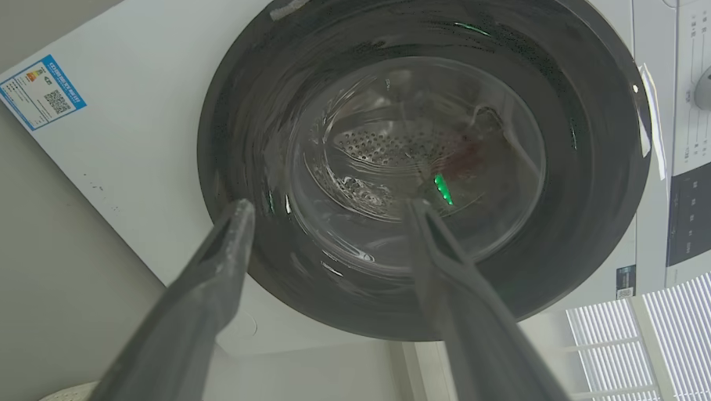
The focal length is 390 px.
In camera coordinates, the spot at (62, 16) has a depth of 64.1 cm.
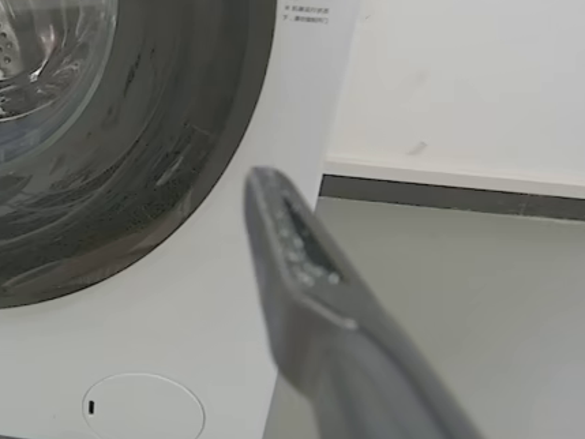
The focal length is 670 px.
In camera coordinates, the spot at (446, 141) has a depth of 121.3 cm.
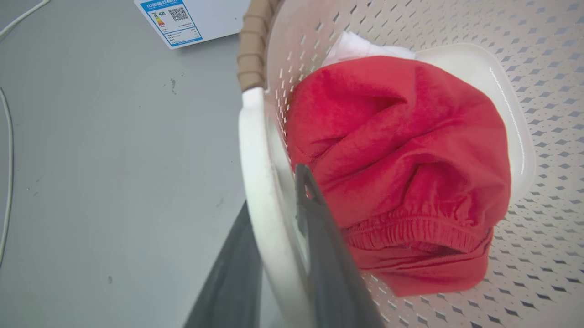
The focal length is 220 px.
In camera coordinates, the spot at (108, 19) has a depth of 59.1 cm.
